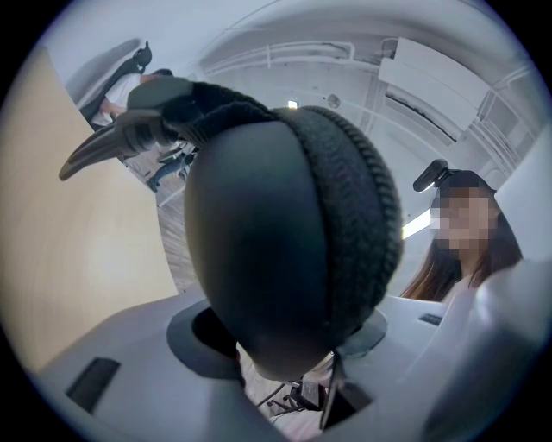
I need to know if pixel x=160, y=208 is closer than 4 m to the camera. Answer: yes
what depth is pixel x=175, y=261 at Answer: 1.46 m
What's the depth to pixel x=161, y=211? Answer: 1.85 m
What is the depth value of pixel x=359, y=113? Answer: 1.48 m
Okay, pixel x=174, y=162 versus pixel x=371, y=123: which one's closer to the camera? Answer: pixel x=371, y=123
